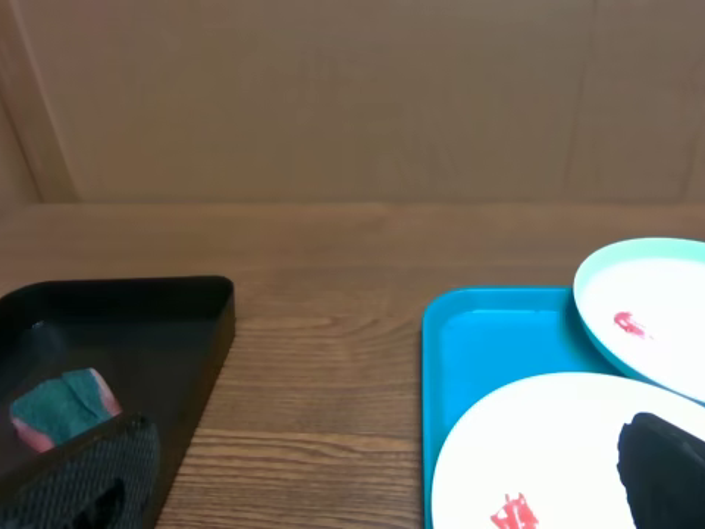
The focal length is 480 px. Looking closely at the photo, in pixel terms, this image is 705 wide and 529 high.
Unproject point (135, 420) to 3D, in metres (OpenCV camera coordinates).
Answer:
(-0.040, 0.029, 0.091)

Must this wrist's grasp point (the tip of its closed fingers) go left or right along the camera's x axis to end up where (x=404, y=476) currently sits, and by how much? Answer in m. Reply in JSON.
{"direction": "right", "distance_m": 0.023}

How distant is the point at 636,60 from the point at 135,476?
600mm

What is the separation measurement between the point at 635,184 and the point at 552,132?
0.417 ft

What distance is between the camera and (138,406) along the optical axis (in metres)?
0.333

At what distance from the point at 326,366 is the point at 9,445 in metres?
0.203

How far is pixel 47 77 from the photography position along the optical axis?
2.035ft

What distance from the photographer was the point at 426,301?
16.48 inches

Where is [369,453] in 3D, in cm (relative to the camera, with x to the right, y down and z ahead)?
(1.1, 11.4, 28.7)

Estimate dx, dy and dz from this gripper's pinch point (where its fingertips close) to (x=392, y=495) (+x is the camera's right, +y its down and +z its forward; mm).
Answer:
(16, 94, 166)

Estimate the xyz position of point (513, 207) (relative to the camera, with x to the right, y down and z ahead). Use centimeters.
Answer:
(19.8, -7.0, 57.4)

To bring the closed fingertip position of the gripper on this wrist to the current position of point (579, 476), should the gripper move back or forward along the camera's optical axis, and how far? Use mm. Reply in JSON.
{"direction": "forward", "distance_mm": 160}

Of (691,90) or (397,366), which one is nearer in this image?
(397,366)

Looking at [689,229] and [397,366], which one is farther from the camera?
[689,229]

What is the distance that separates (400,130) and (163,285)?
1.090 feet

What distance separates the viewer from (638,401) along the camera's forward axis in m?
0.279

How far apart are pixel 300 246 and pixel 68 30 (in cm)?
38.2

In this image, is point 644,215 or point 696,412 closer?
point 696,412

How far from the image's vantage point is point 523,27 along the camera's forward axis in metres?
0.501

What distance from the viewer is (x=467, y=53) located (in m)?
0.524

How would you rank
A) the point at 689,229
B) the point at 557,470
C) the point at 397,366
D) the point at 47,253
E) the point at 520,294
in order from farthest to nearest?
the point at 47,253
the point at 689,229
the point at 520,294
the point at 397,366
the point at 557,470

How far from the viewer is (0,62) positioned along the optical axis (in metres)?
0.620

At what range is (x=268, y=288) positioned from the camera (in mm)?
455

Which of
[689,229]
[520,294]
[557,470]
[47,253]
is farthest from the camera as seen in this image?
[47,253]

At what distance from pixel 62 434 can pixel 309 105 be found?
0.431 metres

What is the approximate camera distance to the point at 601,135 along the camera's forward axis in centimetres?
54.4

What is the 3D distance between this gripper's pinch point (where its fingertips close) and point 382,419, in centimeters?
22.5
